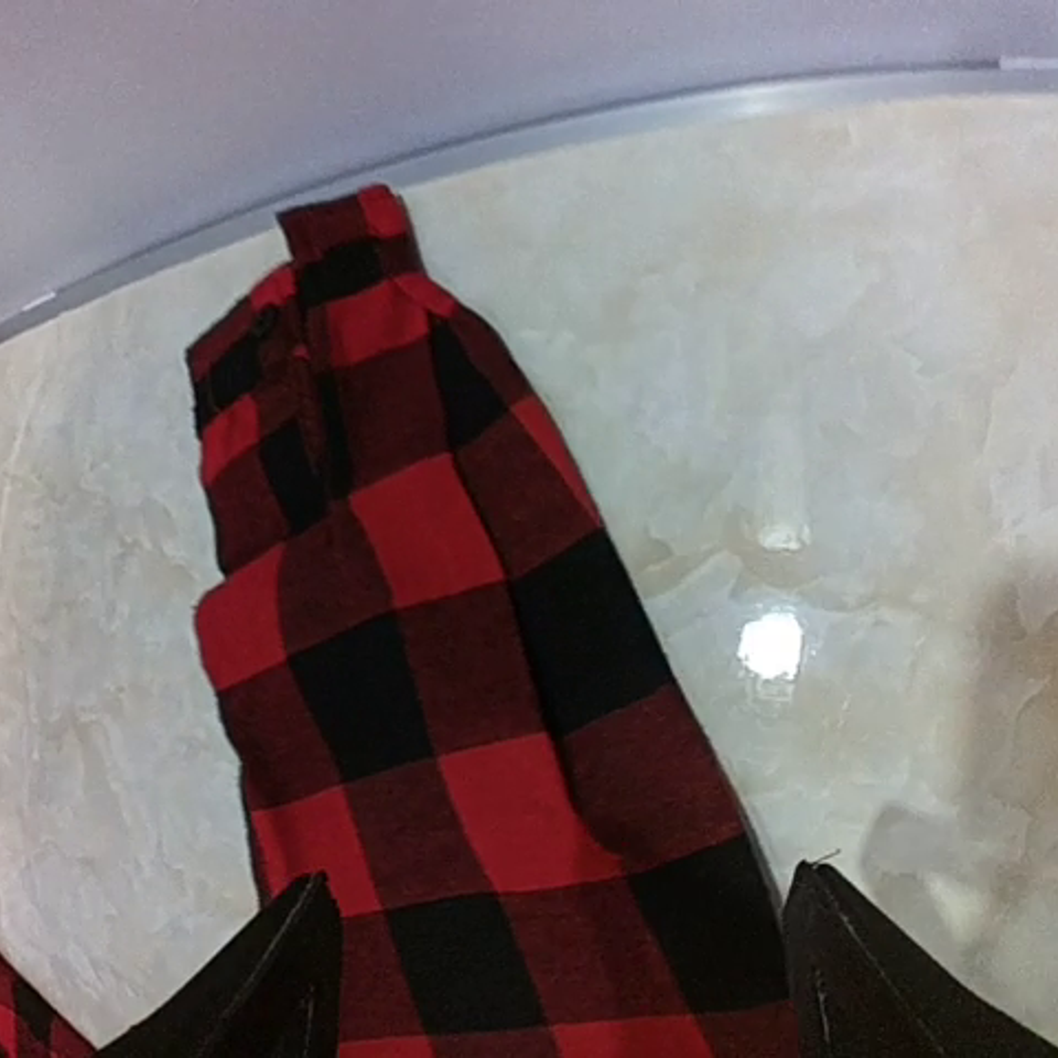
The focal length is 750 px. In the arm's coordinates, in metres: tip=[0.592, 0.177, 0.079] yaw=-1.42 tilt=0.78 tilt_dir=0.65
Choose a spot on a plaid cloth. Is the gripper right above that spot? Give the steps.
Plaid cloth: pixel (466, 732)
Going straight down, the gripper lands at: (685, 839)
Offset right in the picture ≈ -0.051 m
Offset up in the picture ≈ 0.023 m
Picture right, in the arm's axes = (cos(yaw), sin(yaw)) = (cos(-1.42), sin(-1.42)) = (0.150, -0.989)
Picture up, in the arm's axes = (-sin(yaw), cos(yaw)) = (0.989, 0.150)
Move = offset right × picture right + offset up × picture up = -0.051 × (0.150, -0.989) + 0.023 × (0.989, 0.150) = (0.015, 0.054) m
Target = tip + move = (0.592, 0.177) + (0.015, 0.054) = (0.607, 0.231) m
Distance to move = √(0.015² + 0.054²) = 0.056 m
Lined up (within 0.02 m)? 0.056 ≥ 0.02, so no
